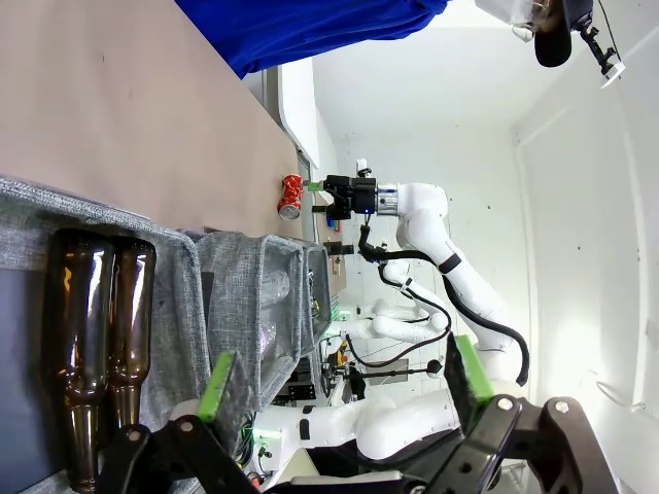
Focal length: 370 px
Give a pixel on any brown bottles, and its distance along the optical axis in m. column 98, row 341, 0.23 metres
